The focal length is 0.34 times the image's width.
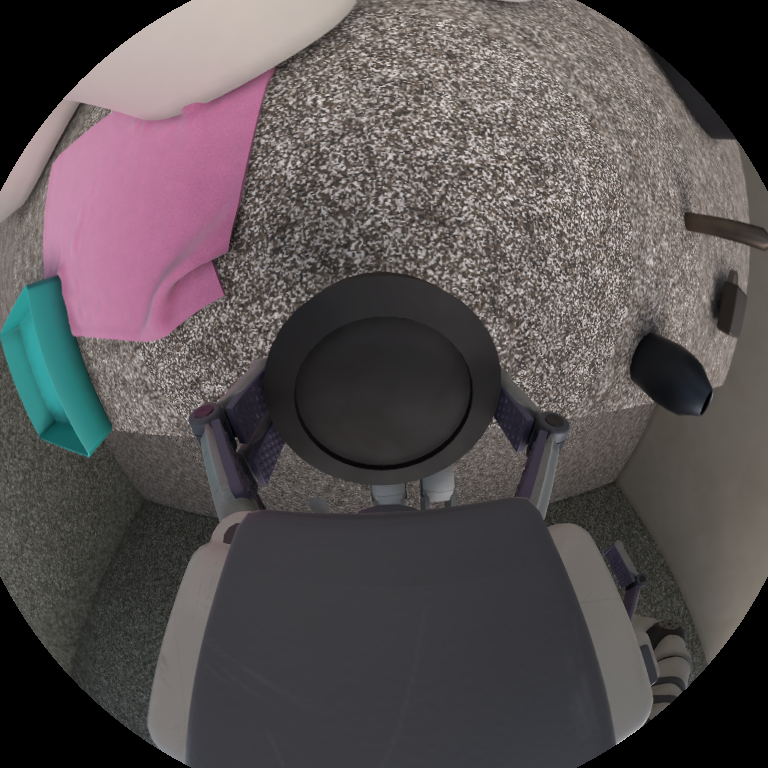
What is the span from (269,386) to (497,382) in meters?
0.103

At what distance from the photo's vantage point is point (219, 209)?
0.181 m

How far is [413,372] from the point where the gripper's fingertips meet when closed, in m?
0.028

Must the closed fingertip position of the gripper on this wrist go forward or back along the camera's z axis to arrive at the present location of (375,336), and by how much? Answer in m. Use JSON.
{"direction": "back", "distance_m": 0.032}

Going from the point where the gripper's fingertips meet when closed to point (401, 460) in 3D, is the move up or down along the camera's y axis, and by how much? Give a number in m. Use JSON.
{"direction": "down", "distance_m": 0.036}

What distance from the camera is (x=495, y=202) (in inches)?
7.62

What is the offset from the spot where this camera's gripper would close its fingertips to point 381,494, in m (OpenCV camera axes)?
(-0.007, 0.315, 0.571)

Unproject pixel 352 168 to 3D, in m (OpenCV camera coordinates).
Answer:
(-0.029, -0.197, 0.178)

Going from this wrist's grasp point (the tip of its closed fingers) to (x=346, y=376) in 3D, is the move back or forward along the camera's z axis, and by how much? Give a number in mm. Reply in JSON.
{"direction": "back", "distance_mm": 24}

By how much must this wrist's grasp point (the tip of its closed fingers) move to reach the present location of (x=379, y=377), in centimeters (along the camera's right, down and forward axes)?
(-0.2, -0.7, -2.3)

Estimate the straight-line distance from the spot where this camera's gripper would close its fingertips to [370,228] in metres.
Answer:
0.166

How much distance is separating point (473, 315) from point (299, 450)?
0.104 m

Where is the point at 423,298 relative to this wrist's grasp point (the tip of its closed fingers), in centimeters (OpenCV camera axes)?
(1.5, -3.6, -4.1)

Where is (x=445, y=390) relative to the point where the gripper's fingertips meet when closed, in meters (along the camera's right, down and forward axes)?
(0.028, -0.002, -0.019)

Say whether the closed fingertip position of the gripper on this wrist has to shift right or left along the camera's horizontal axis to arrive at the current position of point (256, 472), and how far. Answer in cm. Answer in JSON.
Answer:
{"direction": "left", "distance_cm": 5.6}

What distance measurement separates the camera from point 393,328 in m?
0.100

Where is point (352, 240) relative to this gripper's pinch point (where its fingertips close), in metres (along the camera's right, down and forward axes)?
(-0.029, -0.138, 0.081)

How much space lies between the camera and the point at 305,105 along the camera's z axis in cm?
13.7

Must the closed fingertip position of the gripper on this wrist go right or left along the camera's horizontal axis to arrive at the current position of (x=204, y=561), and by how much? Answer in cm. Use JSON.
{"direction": "left", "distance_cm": 3.2}

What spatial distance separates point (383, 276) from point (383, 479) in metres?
0.103
